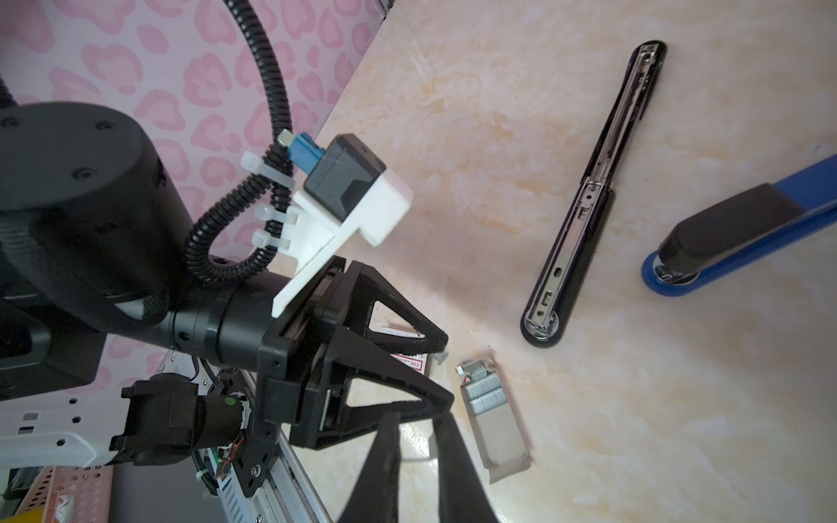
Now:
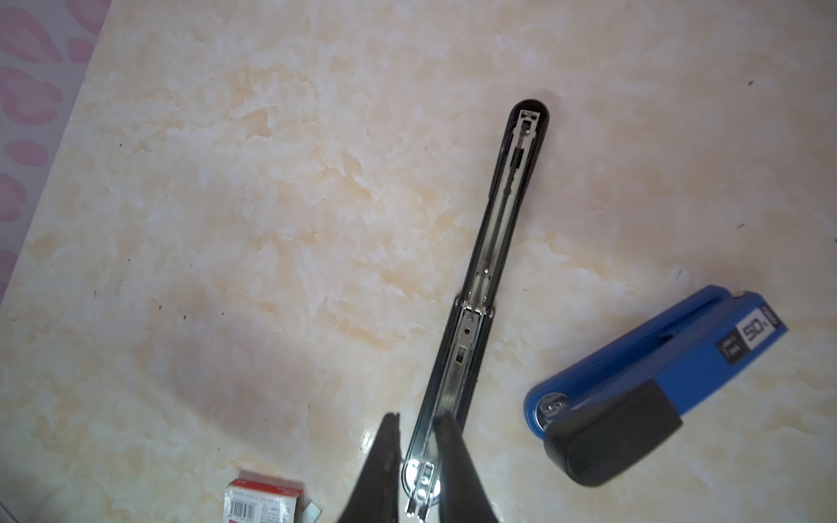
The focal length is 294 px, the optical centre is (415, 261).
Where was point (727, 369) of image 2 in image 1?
out of view
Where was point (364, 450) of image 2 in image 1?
[488, 309]
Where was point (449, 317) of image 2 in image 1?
[572, 203]
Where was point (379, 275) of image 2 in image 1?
[515, 184]
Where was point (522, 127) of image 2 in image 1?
[642, 59]
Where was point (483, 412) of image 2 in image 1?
[600, 276]
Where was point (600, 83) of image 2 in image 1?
[720, 26]
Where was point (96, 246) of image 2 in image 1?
hidden
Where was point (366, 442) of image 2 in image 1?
[492, 301]
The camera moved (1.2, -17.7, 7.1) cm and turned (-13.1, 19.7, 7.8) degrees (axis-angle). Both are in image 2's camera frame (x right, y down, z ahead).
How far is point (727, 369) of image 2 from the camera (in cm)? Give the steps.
Same point in image 1: out of view, so can't triangulate
Depth by eye ≈ 15.7 cm
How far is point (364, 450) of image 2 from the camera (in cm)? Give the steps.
Same point in image 1: (488, 309)
Lens distortion: small, but non-square pixels can throw off triangulation
Depth by eye ≈ 24.3 cm
